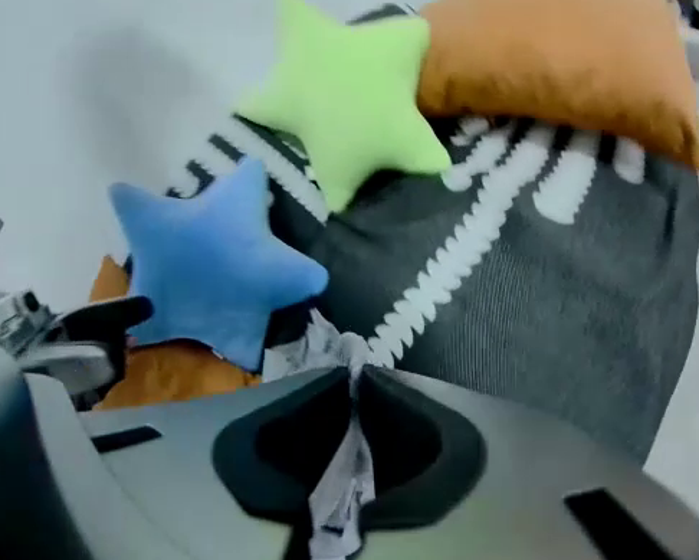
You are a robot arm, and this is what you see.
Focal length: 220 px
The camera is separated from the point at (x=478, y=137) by 26.9 centimetres.
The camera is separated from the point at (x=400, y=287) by 25.8 centimetres.
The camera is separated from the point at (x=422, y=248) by 26.2 centimetres.
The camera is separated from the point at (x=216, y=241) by 25.5 centimetres.
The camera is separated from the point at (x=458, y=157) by 27.9 centimetres.
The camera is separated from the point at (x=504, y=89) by 18.2 centimetres.
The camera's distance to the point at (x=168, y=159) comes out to 32.6 centimetres.
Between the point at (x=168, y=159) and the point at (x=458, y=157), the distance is 54.3 centimetres.
